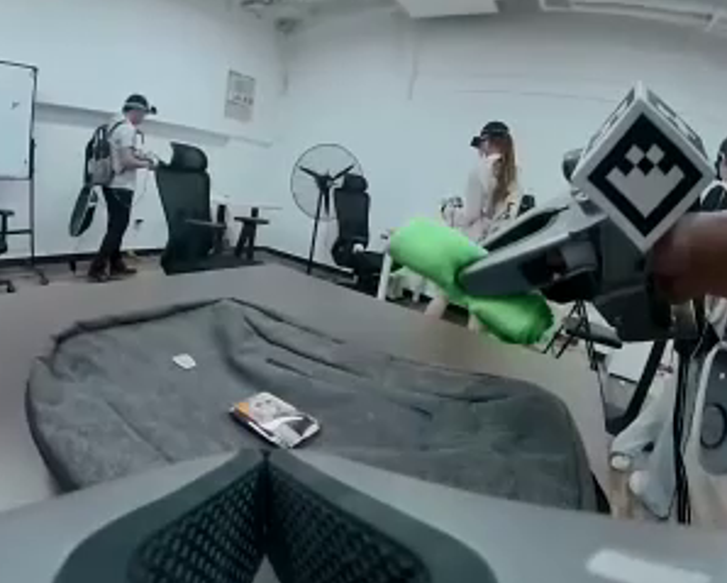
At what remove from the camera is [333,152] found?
11.551 ft

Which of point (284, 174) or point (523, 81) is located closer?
point (523, 81)

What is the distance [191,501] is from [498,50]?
398.1 cm

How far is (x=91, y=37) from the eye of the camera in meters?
2.037

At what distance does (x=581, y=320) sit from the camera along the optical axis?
244.0 cm

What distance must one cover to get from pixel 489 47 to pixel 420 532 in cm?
399.7

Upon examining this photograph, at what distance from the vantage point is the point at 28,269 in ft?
6.889

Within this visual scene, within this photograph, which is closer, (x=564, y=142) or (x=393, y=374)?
(x=393, y=374)

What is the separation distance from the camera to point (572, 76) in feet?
9.375

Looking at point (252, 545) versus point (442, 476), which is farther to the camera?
point (442, 476)

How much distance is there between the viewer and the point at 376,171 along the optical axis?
3.759 metres

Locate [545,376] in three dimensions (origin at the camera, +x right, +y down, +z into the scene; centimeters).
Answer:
(28.3, 13.0, 56.9)

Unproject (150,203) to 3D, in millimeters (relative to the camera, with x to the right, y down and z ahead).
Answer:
(-2006, -854, 3050)

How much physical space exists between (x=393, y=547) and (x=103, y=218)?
3.488 meters

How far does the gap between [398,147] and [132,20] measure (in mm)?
2779

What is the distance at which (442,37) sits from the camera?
3270 millimetres

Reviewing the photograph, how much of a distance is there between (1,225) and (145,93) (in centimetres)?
178.3

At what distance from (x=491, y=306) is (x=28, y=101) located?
3.118 meters

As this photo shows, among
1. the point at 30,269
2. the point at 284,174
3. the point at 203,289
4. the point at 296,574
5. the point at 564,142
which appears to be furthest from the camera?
the point at 284,174

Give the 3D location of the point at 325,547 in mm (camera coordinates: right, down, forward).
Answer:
(-6, 63, 81)

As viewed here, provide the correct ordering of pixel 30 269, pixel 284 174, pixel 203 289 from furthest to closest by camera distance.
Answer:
pixel 284 174
pixel 30 269
pixel 203 289

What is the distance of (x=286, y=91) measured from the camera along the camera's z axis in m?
4.045

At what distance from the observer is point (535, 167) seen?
3.130m
